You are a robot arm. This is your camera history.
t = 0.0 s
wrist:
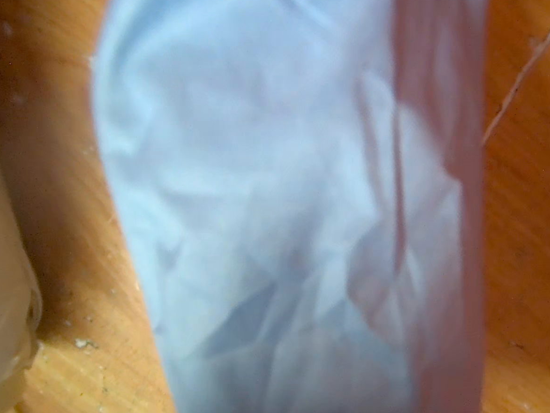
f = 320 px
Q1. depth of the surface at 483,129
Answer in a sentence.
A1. From the lens, the surface at 483,129 is about 74 millimetres away.

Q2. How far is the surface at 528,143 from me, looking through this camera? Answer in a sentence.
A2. The image puts the surface at 528,143 at a depth of 72 millimetres.

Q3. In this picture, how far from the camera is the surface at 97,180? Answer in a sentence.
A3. The surface at 97,180 has a depth from the camera of 112 millimetres.

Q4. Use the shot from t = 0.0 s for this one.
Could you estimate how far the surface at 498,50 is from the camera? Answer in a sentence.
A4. Relative to the camera, the surface at 498,50 sits at a depth of 69 millimetres.

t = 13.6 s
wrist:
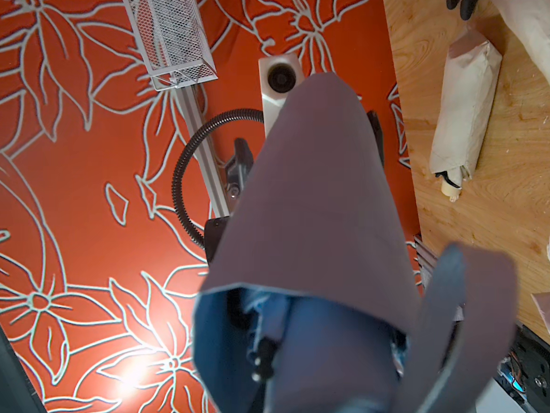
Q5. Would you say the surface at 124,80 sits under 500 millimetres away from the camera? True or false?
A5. false

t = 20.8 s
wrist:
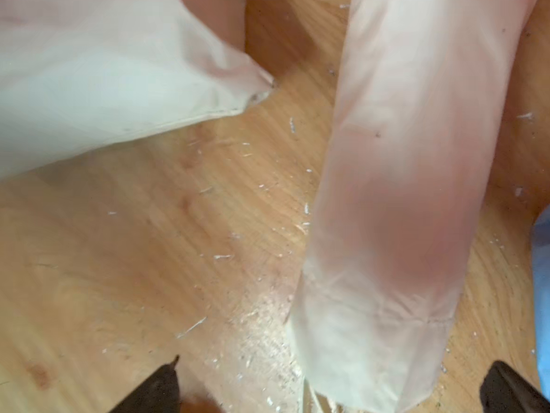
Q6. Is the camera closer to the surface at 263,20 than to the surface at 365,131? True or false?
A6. false

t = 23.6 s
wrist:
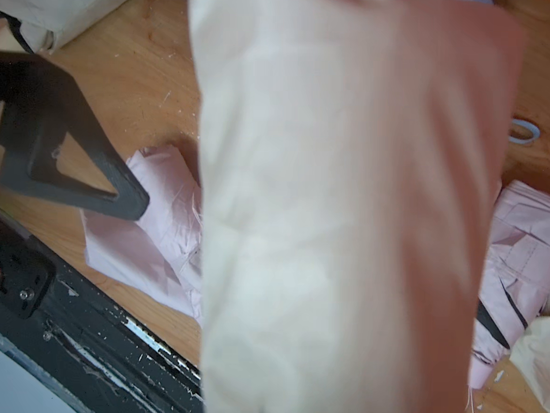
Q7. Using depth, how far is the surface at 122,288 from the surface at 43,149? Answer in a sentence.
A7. Going straight from the surface at 122,288 to the surface at 43,149 covers 242 millimetres.

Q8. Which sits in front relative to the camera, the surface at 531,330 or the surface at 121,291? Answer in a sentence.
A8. Comparing the surface at 531,330 with the surface at 121,291, the nearer to the camera is the surface at 531,330.

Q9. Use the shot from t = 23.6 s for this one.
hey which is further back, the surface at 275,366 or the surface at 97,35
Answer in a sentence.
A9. From the camera's viewpoint, the farther of the surface at 275,366 and the surface at 97,35 is the surface at 97,35.

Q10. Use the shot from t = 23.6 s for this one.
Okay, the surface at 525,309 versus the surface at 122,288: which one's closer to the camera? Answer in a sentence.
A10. Between the surface at 525,309 and the surface at 122,288, the one more in the foreground is the surface at 525,309.

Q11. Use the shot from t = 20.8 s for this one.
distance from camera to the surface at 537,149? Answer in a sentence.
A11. The surface at 537,149 has a depth from the camera of 123 millimetres.

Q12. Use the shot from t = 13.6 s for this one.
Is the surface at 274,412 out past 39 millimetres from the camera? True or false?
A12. true

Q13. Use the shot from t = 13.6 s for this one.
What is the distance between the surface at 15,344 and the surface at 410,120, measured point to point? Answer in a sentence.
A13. The actual distance between the surface at 15,344 and the surface at 410,120 is close to 944 millimetres.

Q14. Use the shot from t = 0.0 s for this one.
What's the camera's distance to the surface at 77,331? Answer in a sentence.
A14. The distance from the camera to the surface at 77,331 is 131 millimetres.

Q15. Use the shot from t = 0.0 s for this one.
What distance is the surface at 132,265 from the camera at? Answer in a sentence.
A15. The surface at 132,265 appears at a camera distance of 116 millimetres.

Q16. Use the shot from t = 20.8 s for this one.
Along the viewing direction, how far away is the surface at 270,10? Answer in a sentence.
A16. The z-distance from the camera to the surface at 270,10 is 153 millimetres.

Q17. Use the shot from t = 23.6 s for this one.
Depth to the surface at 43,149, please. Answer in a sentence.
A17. The depth of the surface at 43,149 is 187 millimetres.

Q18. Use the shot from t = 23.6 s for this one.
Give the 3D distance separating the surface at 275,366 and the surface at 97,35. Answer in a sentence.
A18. In the real scene, the surface at 275,366 and the surface at 97,35 are separated by 434 millimetres, point to point.

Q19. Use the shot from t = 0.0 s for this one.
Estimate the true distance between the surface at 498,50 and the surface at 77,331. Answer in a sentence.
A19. The straight-line distance between the surface at 498,50 and the surface at 77,331 is 160 millimetres.

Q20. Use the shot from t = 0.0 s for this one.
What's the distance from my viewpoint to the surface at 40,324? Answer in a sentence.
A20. The camera sees the surface at 40,324 at a depth of 134 millimetres.

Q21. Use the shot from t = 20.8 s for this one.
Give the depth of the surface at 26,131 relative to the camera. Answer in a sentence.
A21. The z-distance from the camera to the surface at 26,131 is 153 millimetres.

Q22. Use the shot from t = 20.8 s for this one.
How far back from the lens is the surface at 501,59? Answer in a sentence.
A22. The distance between the camera and the surface at 501,59 comes out to 91 millimetres.

